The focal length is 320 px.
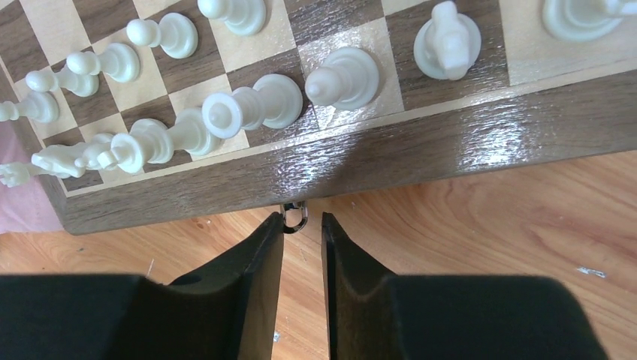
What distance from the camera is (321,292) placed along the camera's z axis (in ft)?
0.57

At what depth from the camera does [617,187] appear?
4.53 inches

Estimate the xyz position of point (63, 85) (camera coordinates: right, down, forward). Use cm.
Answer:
(-10.9, -4.0, 13.8)

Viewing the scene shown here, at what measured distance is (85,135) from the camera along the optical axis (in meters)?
0.16

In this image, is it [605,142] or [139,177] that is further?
[139,177]

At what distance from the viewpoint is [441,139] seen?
0.10 metres

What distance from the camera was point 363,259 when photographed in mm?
91

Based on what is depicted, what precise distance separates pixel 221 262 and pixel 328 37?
7.7 centimetres

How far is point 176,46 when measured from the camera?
119 millimetres

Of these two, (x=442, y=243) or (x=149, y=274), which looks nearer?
(x=442, y=243)

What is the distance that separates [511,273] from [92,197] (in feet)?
0.69

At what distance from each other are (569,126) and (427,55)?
47 mm

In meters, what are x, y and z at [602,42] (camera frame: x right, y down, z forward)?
(0.076, -0.036, 0.085)

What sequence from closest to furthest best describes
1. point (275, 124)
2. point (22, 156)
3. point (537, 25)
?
point (537, 25)
point (275, 124)
point (22, 156)

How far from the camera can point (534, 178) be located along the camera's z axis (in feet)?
0.40

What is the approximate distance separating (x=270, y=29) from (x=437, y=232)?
0.11 m

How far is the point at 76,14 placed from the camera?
0.14m

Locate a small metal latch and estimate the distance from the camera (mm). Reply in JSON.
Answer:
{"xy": [295, 217], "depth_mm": 161}
